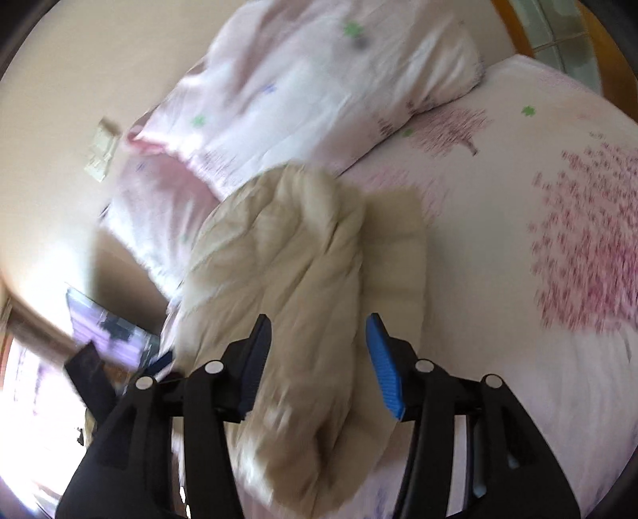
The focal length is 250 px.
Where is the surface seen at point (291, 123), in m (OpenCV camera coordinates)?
(-0.036, -0.184, 0.297)

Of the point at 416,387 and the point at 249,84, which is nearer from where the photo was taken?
the point at 416,387

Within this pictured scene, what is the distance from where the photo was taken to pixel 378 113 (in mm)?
283

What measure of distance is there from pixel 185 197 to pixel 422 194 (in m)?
0.46

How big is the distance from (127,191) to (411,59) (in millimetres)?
622

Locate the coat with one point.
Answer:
(287,280)

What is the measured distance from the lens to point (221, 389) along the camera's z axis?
2.75 inches

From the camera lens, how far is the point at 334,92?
255 mm

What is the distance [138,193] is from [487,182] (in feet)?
2.09

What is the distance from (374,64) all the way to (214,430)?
1.125 ft

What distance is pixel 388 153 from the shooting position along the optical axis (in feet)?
1.07

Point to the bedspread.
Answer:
(538, 240)

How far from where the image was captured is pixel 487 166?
20.1 centimetres

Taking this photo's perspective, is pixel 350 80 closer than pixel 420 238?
No

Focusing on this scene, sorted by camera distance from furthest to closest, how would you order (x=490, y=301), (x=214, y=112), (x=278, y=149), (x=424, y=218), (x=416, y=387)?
(x=278, y=149), (x=214, y=112), (x=424, y=218), (x=490, y=301), (x=416, y=387)

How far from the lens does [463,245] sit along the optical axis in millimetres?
187

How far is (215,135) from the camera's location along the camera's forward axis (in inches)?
12.65

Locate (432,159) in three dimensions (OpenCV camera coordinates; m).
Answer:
(0.141, -0.123, 0.262)

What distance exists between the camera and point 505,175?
0.18m
